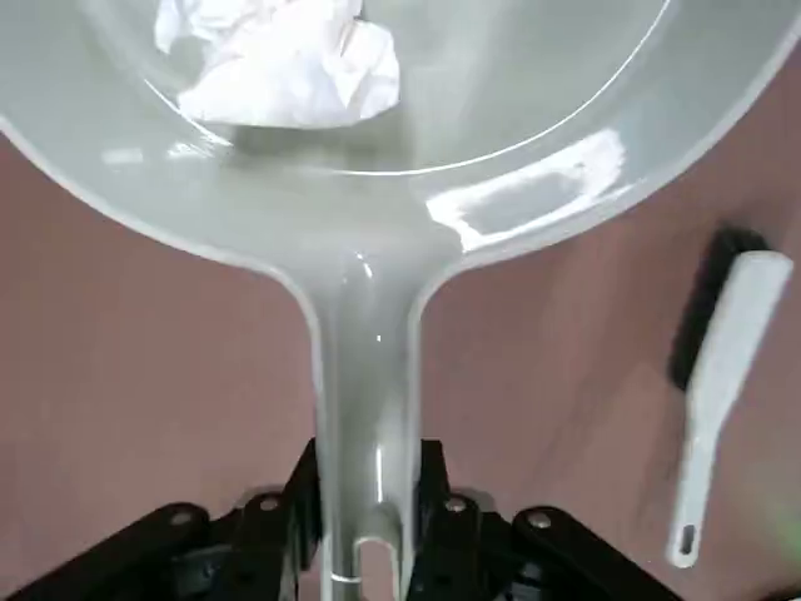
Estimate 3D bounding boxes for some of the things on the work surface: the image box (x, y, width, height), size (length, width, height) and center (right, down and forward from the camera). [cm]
- white brush: [667, 230, 125, 338]; [33.6, 3.8, 5.4]; [26.9, 10.4, 42.6] cm

